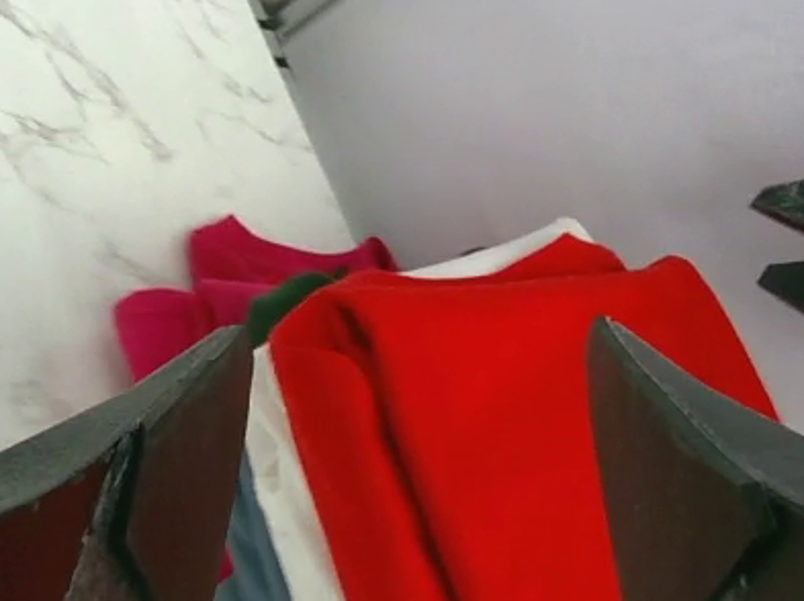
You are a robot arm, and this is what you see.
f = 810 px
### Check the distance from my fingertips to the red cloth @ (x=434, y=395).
8.1 centimetres

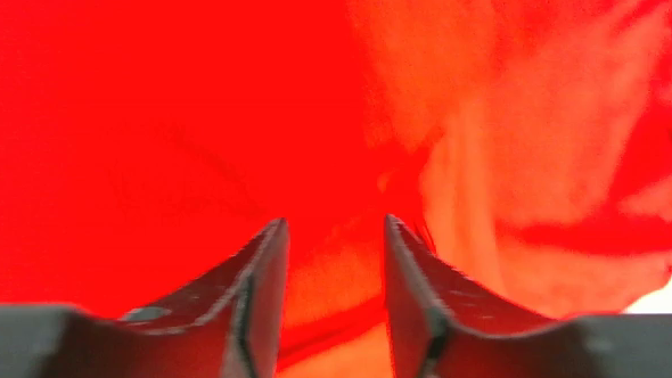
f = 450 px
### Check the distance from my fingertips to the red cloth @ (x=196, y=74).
6.7 centimetres

